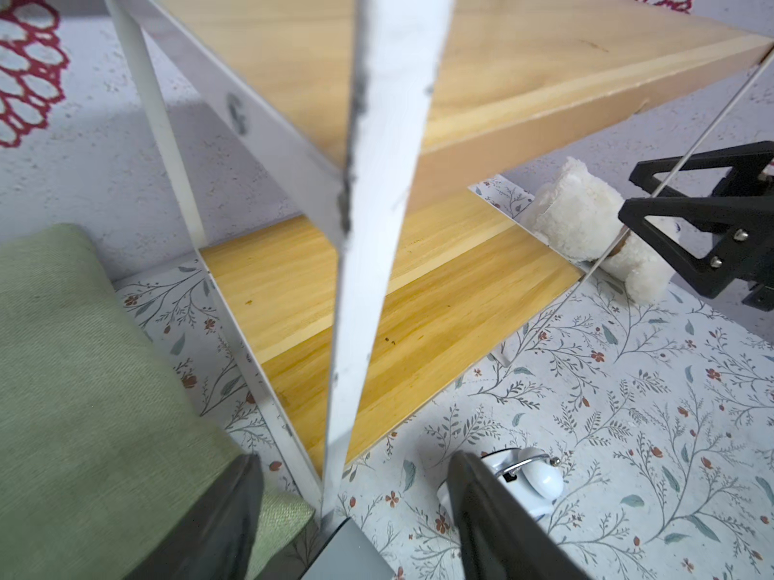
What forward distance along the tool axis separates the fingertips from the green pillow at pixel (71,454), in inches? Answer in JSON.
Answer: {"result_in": 2.7}
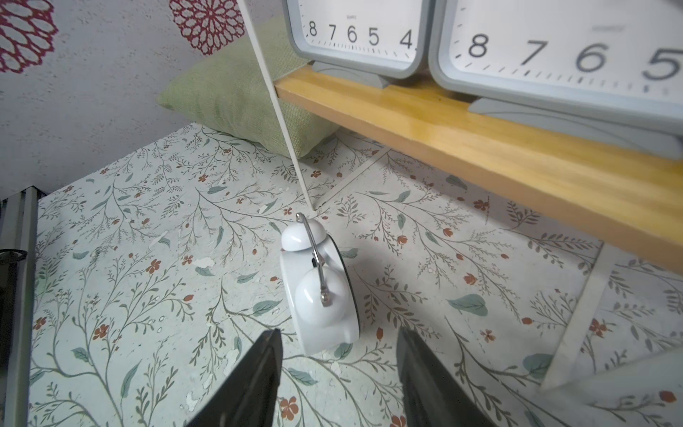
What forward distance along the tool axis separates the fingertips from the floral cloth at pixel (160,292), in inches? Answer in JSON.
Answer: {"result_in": 5.9}
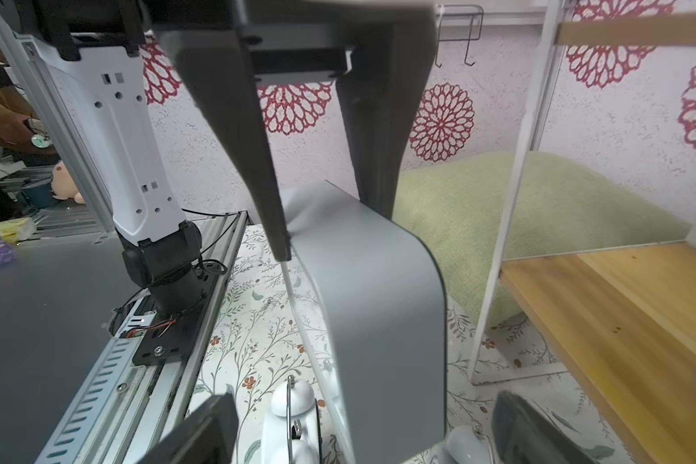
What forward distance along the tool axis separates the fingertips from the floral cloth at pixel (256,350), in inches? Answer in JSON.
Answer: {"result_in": 9.5}
